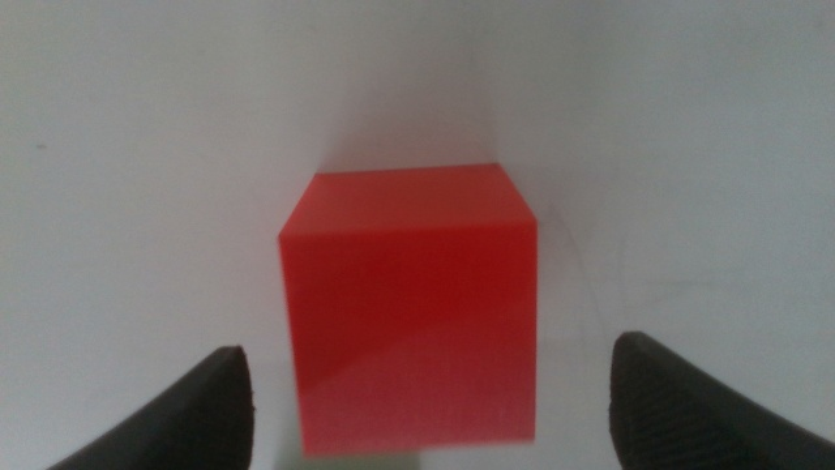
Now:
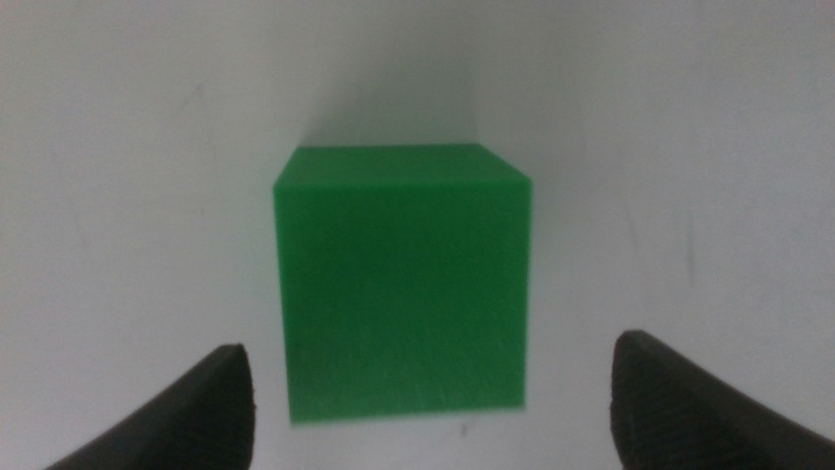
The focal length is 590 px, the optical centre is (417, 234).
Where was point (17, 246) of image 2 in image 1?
out of view
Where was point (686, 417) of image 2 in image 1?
on the gripper
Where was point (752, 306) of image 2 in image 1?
out of view
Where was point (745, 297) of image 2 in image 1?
out of view
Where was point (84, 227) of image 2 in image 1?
out of view
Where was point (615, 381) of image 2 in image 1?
on the gripper
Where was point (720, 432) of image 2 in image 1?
on the gripper
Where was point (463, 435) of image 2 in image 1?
out of view
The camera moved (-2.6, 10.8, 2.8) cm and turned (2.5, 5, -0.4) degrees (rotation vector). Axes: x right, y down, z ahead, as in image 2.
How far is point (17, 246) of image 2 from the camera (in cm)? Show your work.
Match in image 1: out of view, so can't triangulate
Depth by eye ≈ 15.0 cm
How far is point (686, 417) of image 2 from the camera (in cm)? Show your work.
Match in image 1: it moves with the camera, so can't triangulate
Depth by eye ≈ 9.0 cm
